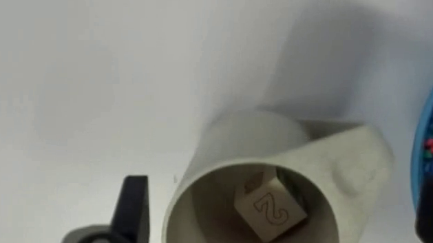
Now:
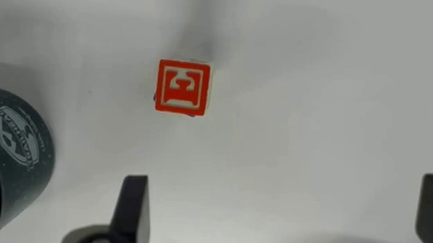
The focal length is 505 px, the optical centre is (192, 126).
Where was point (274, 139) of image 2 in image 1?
out of view
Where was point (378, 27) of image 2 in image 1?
out of view
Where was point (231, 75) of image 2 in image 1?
out of view
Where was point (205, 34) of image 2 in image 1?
out of view
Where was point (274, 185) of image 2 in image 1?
out of view
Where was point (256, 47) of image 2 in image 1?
out of view
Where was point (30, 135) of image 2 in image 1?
out of view
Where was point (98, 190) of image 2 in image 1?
out of view
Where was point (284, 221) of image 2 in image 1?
out of view
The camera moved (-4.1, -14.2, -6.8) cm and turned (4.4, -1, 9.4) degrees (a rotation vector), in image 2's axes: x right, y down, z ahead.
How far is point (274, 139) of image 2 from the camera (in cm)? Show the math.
In image 1: out of view, so can't triangulate
Depth ≈ 34.8 cm
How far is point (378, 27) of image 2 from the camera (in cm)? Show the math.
In image 1: out of view, so can't triangulate
Depth ≈ 32.2 cm
